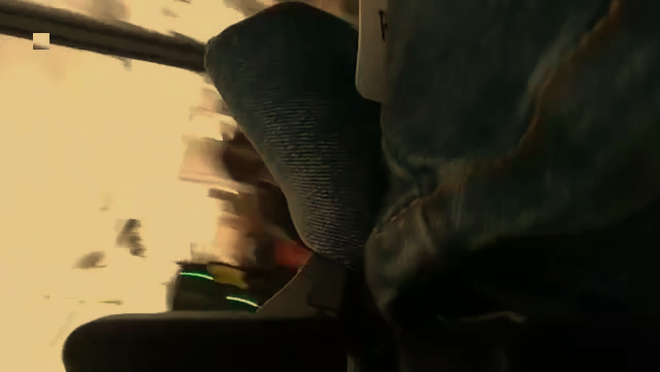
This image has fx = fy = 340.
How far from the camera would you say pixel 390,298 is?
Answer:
7.4 cm.
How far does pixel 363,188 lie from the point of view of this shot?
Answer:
I'd estimate 9.6 cm.
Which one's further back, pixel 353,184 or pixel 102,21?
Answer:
Pixel 102,21 is the more distant one.
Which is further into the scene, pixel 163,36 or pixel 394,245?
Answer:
It's pixel 163,36.
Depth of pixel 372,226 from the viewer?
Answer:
I'd estimate 9.1 cm.
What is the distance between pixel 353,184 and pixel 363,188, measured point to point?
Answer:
My estimate is 0.3 cm.
